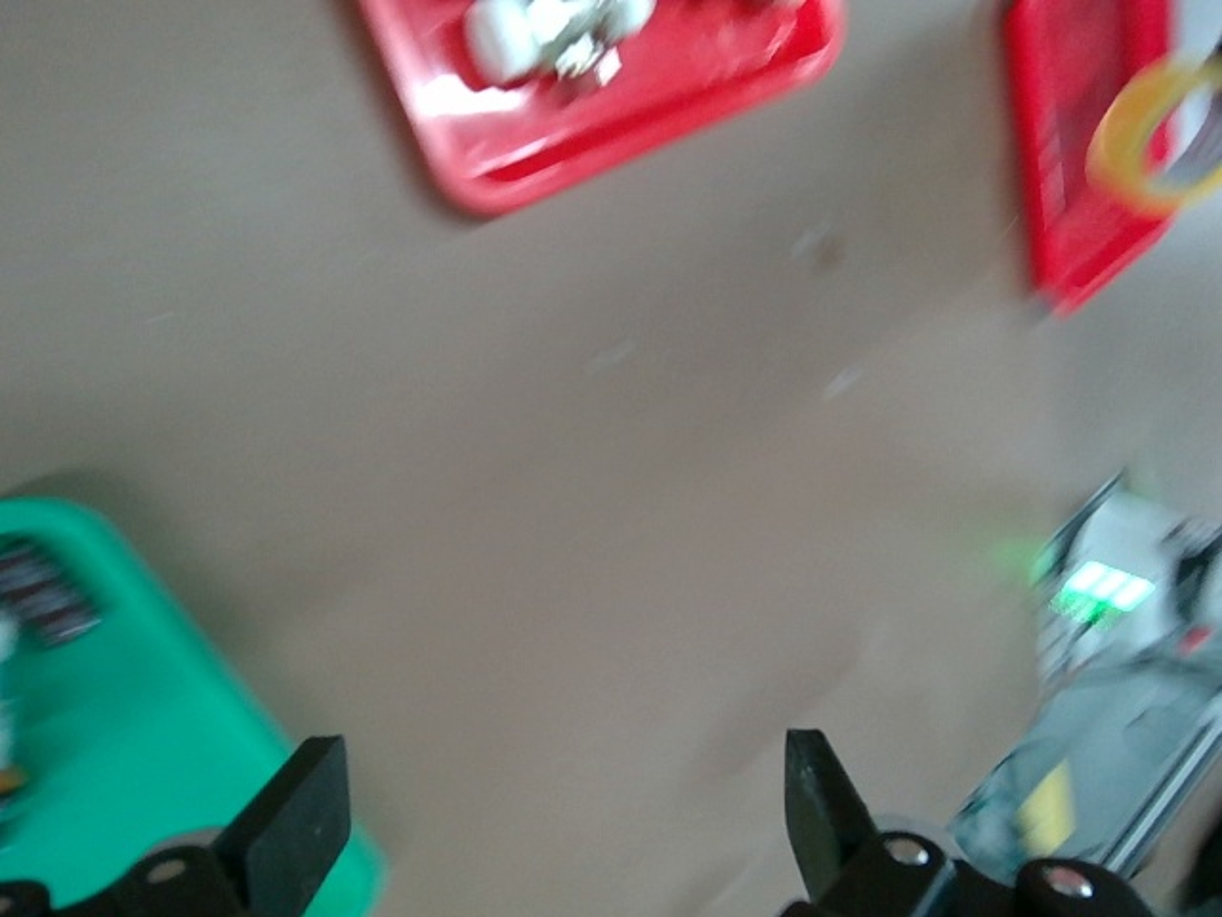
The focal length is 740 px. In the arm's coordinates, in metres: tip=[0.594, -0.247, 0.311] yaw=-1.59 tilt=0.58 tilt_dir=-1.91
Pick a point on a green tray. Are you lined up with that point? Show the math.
Green tray: pixel (146, 746)
Going straight down, the gripper lands at: (307, 459)
Offset right in the picture ≈ -0.104 m
Offset up in the picture ≈ -0.146 m
Picture right, in the arm's axes = (cos(yaw), sin(yaw)) = (cos(-1.59), sin(-1.59)) = (-0.019, -1.000)
Picture up, in the arm's axes = (-sin(yaw), cos(yaw)) = (1.000, -0.019)
Move = offset right × picture right + offset up × picture up = -0.104 × (-0.019, -1.000) + (-0.146) × (1.000, -0.019) = (-0.144, 0.107) m
New position = tip + move = (0.594, -0.247) + (-0.144, 0.107) = (0.450, -0.140) m
Distance to move = √((-0.144)² + 0.107²) = 0.179 m
Lined up (within 0.02 m)? 0.179 ≥ 0.02, so no
